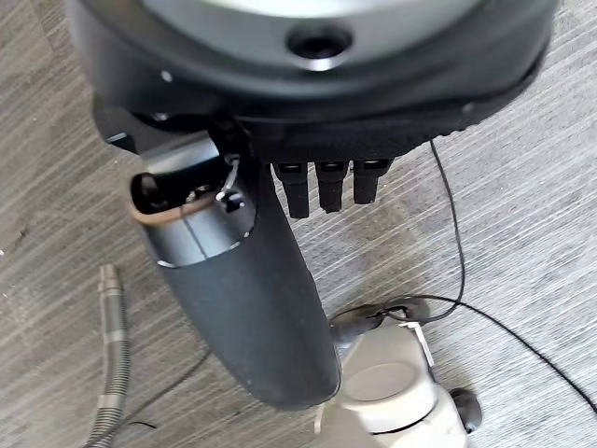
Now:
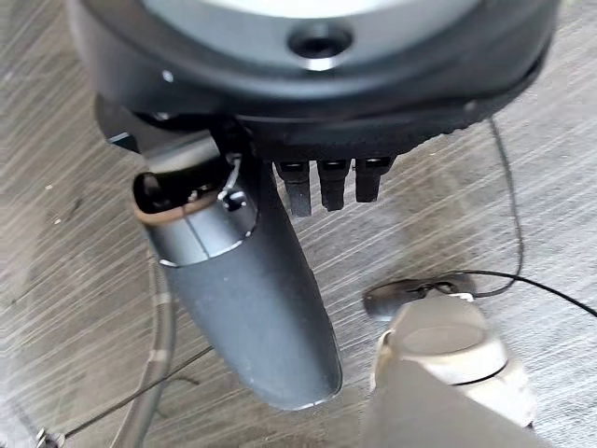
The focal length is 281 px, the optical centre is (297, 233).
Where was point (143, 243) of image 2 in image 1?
[93, 275]
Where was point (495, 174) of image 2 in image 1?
[441, 204]
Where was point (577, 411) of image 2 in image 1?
[531, 425]
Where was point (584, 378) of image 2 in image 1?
[532, 394]
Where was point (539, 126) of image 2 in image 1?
[477, 161]
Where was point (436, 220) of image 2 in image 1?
[391, 247]
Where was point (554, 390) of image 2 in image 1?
[507, 407]
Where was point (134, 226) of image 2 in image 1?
[86, 257]
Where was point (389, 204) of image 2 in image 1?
[347, 232]
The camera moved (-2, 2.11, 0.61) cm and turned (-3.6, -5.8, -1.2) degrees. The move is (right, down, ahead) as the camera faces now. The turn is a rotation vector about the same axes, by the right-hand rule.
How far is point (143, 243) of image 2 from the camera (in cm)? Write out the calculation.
Match in image 1: (93, 275)
Lens distortion: small
With the camera's turn undone = (93, 275) rotated by (3.6, 5.8, 1.2) degrees = (134, 251)
Parallax in x = 134 - 143 = -9 px, too small to triangulate
Depth ≈ 70.4 cm
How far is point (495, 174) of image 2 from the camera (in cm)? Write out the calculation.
Match in image 1: (441, 204)
Lens distortion: small
With the camera's turn undone = (441, 204) rotated by (3.6, 5.8, 1.2) degrees = (481, 187)
Parallax in x = 481 - 495 = -14 px
Pixels from centre = 481 - 297 = 184 px
Depth = (focal length * move right - pixels from centre * move ahead) / parallax = (281 * (-2) - 184 * 0.61) / (-14) = (-562 - 112.24) / (-14) = -674.24 / (-14) = 48.2 cm
